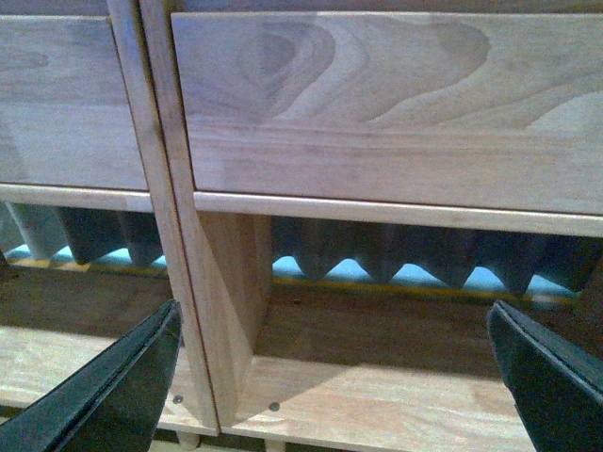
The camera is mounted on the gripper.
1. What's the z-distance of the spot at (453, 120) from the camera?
0.277 m.
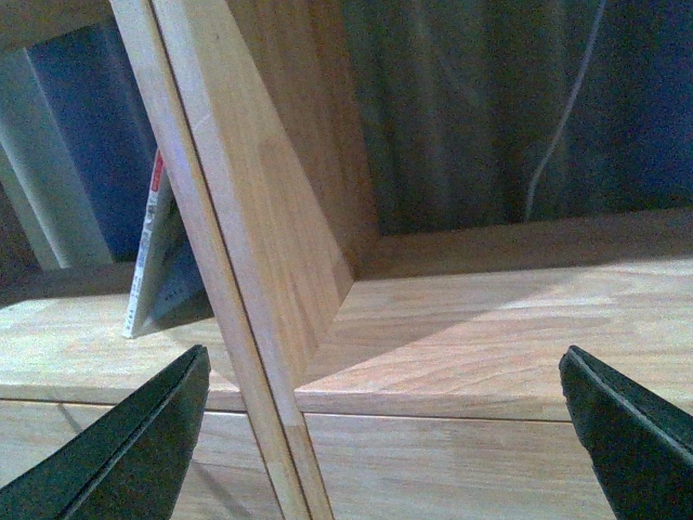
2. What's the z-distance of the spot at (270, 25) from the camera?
0.317 m.
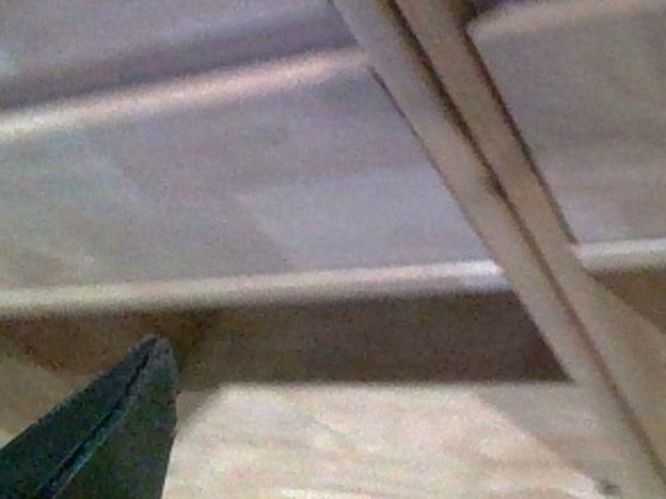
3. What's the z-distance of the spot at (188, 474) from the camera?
0.974 m.
